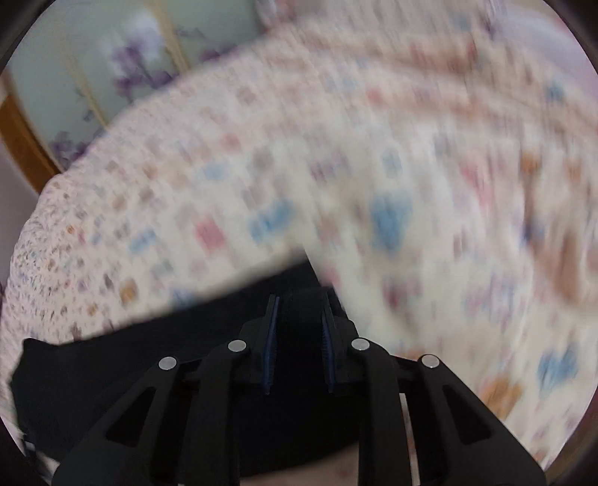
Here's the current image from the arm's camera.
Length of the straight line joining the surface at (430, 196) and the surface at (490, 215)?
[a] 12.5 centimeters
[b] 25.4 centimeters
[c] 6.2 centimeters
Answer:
c
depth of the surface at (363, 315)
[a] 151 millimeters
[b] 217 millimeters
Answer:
a
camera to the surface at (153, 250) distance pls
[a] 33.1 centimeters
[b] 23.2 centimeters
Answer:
b
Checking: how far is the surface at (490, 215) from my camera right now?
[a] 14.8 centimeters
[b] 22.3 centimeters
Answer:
a
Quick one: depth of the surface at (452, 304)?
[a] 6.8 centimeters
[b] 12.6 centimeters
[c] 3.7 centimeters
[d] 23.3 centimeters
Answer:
b
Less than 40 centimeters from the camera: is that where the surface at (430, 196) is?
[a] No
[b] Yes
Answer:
b
